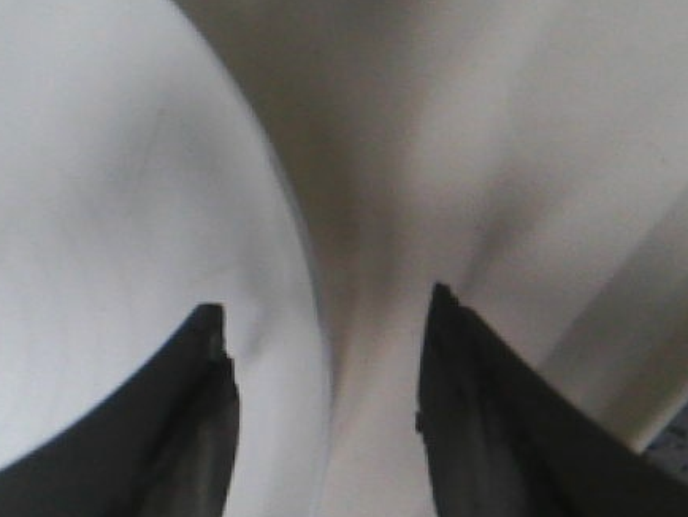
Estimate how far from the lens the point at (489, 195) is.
0.138 meters
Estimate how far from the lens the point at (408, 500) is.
0.157 meters
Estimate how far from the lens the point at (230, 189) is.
0.140 meters
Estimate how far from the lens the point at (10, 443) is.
0.159 meters
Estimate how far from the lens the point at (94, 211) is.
0.144 meters
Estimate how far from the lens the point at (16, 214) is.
0.146 meters
